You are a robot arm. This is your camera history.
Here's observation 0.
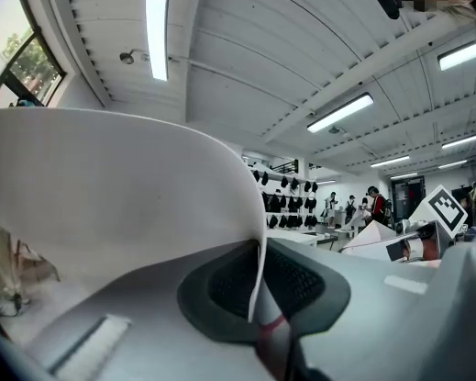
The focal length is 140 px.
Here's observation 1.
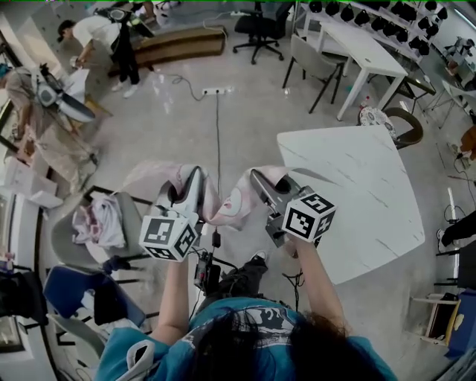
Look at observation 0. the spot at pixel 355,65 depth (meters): 0.86
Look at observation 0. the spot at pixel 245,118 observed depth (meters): 2.48
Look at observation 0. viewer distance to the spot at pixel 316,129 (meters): 1.90
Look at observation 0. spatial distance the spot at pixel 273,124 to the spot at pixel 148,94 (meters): 2.46
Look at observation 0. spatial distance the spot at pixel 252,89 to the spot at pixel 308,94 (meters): 0.86
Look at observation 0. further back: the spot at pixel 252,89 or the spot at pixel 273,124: spot at pixel 273,124
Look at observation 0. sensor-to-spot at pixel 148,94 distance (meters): 1.92
